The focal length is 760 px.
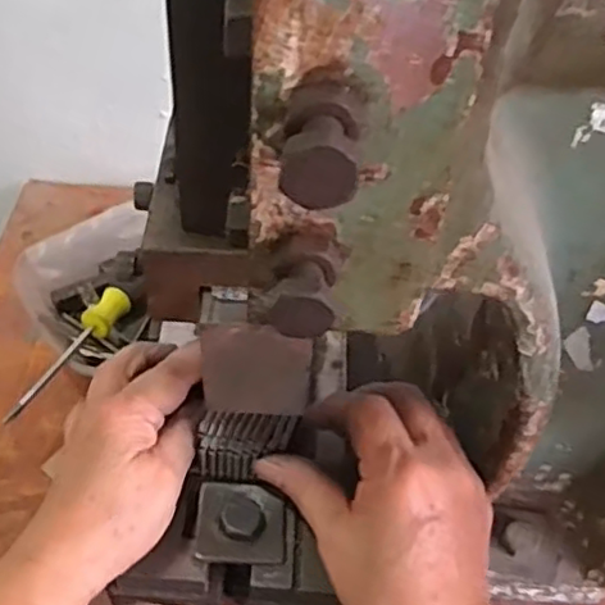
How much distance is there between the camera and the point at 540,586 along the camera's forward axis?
16.13 inches

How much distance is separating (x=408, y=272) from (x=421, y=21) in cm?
7.1

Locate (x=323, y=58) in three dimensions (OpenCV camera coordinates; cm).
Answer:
(0.4, -5.2, 17.3)

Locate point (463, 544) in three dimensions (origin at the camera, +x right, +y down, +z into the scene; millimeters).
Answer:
(63, 97, 300)

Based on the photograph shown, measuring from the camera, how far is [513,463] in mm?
323

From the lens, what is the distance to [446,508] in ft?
0.964

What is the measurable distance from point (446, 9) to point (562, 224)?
0.525 feet

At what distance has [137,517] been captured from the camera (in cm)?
30.1

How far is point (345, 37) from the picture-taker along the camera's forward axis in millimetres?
170

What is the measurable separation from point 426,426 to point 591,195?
0.108 meters

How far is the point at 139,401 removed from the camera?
326 mm

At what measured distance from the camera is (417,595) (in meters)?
0.278

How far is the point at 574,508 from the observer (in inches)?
17.15

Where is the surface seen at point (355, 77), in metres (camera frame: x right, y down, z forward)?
(0.011, -0.049, 0.176)

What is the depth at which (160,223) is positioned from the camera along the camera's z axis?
28.5cm

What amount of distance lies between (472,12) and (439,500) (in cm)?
18.6
